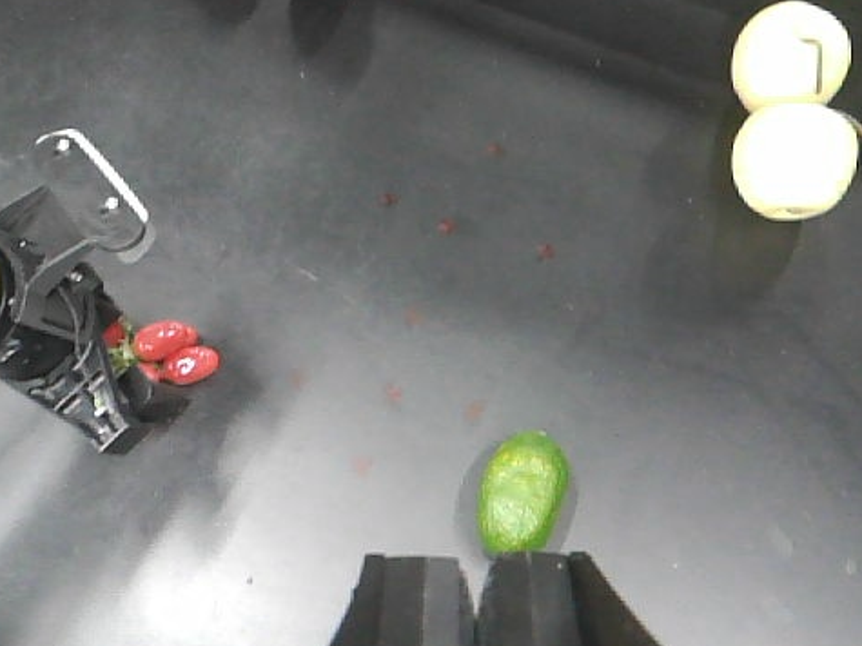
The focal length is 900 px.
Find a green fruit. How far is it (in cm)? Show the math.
Pixel: (523, 490)
Edge pixels: (478, 492), (568, 492)
Span in pixels = 568 − 478 = 90 px
True span ≈ 5.5 cm
Depth = focal length × true span / span in pixels = 900 × 5.5 / 90 = 55.0 cm
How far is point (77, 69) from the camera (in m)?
0.700
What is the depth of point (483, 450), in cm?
59.1
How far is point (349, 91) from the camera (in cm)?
70.4
